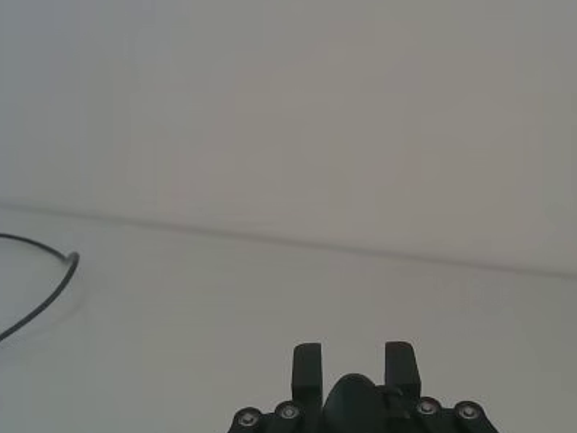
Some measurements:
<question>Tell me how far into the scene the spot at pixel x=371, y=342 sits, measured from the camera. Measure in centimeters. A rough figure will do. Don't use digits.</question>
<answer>Forty centimetres.</answer>
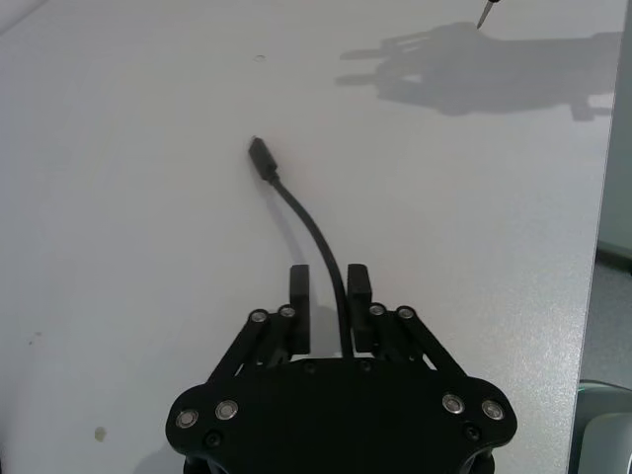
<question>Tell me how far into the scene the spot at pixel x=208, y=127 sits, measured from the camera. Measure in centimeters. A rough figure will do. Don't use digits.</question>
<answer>Twenty-five centimetres.</answer>
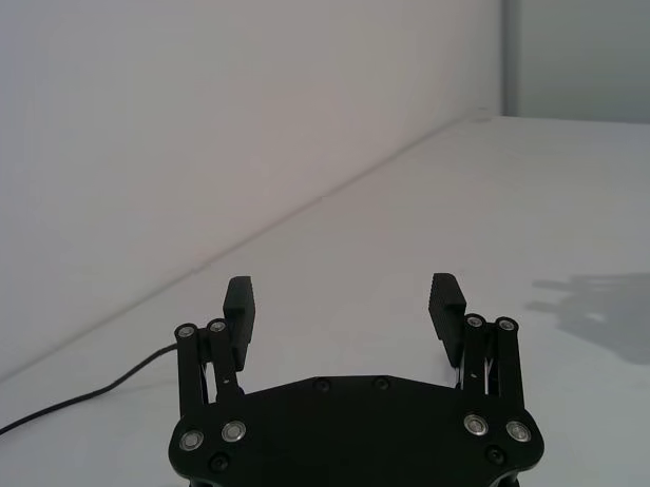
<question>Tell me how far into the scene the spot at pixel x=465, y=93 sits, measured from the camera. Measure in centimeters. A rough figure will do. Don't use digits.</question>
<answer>Eighty-one centimetres.</answer>
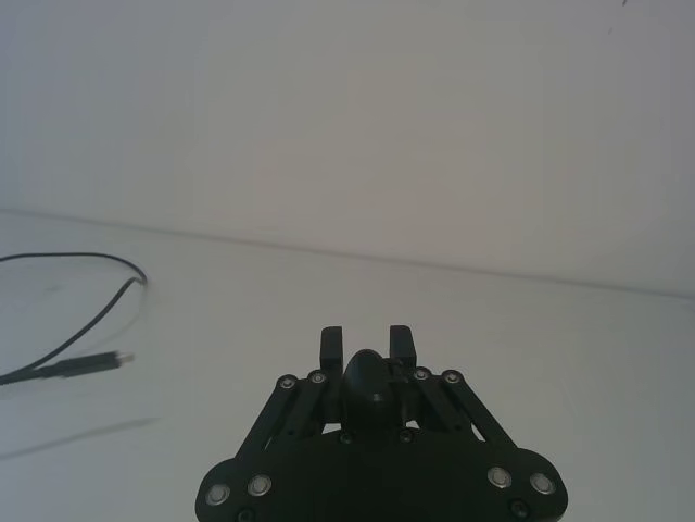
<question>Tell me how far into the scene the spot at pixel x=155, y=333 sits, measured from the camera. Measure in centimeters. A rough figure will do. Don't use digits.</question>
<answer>Forty centimetres.</answer>
